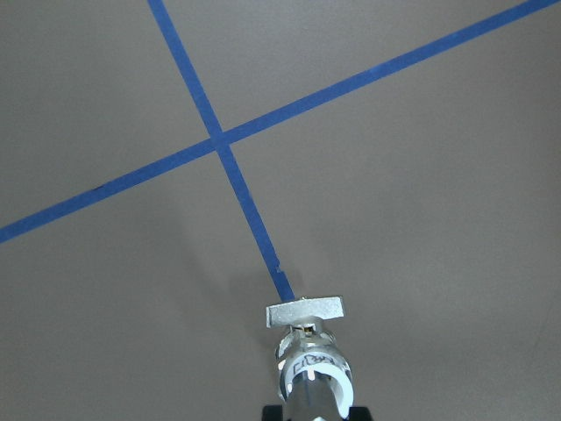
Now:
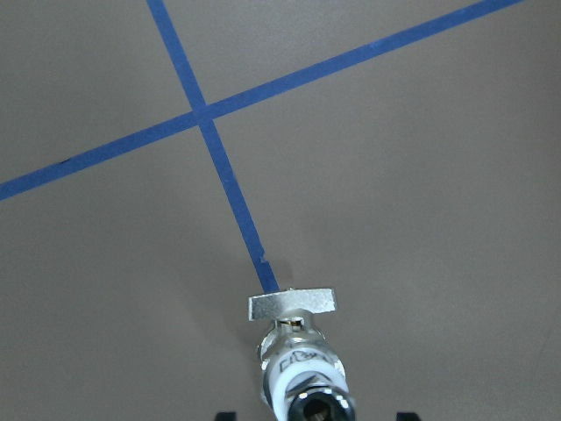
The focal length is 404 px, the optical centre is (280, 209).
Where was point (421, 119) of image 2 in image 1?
[418, 137]
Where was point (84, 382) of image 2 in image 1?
[123, 384]
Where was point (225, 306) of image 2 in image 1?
[246, 312]
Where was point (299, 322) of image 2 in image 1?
[311, 328]
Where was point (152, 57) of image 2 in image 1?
[172, 90]
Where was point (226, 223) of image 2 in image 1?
[244, 238]
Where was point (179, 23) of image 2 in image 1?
[195, 58]
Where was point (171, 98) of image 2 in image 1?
[191, 127]
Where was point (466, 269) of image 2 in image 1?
[464, 272]
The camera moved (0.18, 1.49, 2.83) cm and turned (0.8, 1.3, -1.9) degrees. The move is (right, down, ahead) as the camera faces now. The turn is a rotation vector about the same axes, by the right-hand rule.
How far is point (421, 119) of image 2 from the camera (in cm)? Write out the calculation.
In image 1: (418, 137)
Lens distortion: small
Corrected for the turn = (418, 137) rotated by (-0.8, -1.3, 1.9) degrees = (410, 148)
Shift in y = 148 - 119 = 29 px
Pixels from centre = 148 - 209 = -61 px
Depth = (focal length · move down - pixels from centre · move ahead) / shift = (404 · 1.49 - (-61) · 2.83) / 29 = (601.96 - (-172.63)) / 29 = 774.59 / 29 = 26.7 cm
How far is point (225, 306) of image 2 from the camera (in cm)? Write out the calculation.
In image 1: (246, 312)
Lens distortion: small
Corrected for the turn = (246, 312) rotated by (-0.8, -1.3, 1.9) degrees = (233, 317)
Shift in y = 317 - 306 = 11 px
Pixels from centre = 317 - 209 = 108 px
Depth = (focal length · move down - pixels from centre · move ahead) / shift = (404 · 1.49 - 108 · 2.83) / 11 = (601.96 - 305.64) / 11 = 296.32 / 11 = 26.9 cm
